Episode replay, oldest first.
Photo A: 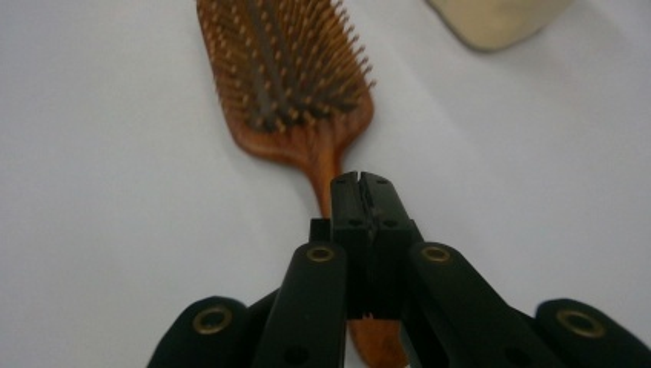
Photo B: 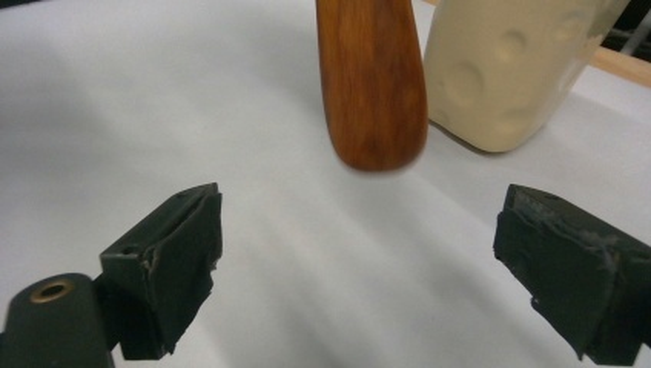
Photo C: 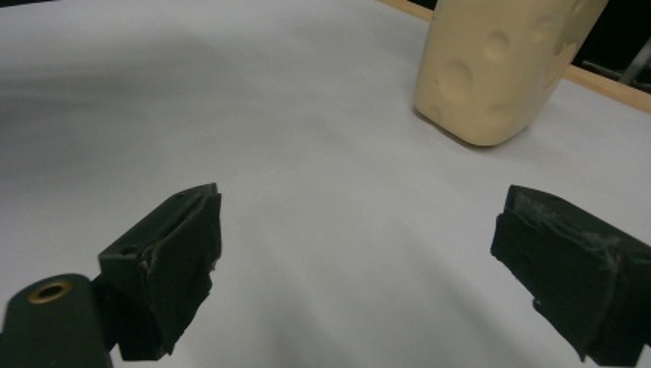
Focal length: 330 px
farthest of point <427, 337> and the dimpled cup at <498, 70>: the dimpled cup at <498, 70>
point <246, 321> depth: 15.6 cm
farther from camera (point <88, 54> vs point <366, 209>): point <88, 54>
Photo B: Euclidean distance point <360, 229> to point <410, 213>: 3.3 cm
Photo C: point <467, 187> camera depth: 22.5 cm
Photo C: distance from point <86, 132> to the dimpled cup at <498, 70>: 29.1 cm
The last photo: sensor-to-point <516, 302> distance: 16.9 cm
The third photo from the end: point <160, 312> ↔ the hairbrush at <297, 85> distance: 13.0 cm
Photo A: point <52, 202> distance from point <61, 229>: 1.5 cm
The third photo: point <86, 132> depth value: 24.7 cm
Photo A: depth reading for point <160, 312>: 15.4 cm
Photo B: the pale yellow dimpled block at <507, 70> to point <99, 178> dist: 26.0 cm
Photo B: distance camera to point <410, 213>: 20.1 cm
